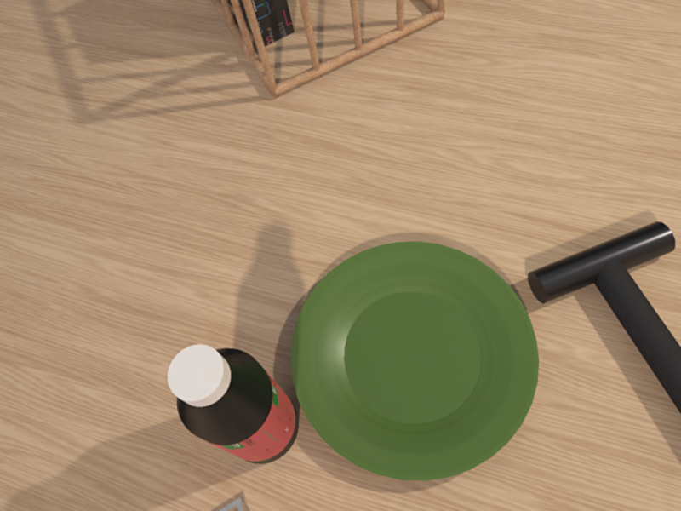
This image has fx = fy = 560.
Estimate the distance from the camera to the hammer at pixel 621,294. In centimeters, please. 41.7
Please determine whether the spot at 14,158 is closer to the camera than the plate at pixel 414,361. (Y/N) N
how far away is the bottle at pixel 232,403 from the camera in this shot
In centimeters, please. 30.9
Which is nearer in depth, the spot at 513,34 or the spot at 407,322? spot at 407,322
